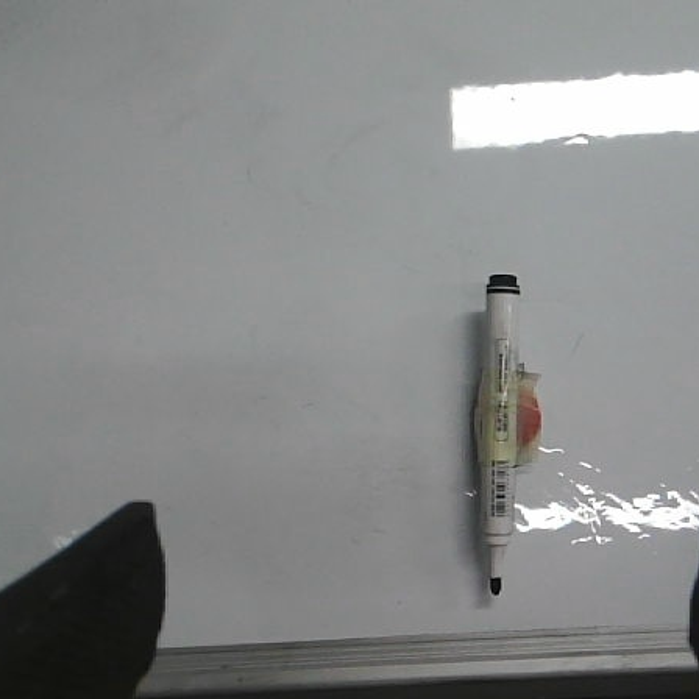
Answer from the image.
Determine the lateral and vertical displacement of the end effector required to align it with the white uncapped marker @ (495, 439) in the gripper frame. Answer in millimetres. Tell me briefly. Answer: You'd move 30 mm to the right and 82 mm down.
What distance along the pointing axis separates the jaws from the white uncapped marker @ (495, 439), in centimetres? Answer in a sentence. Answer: The remaining forward travel before the fingers are even with the white uncapped marker @ (495, 439) is 19.5 cm.
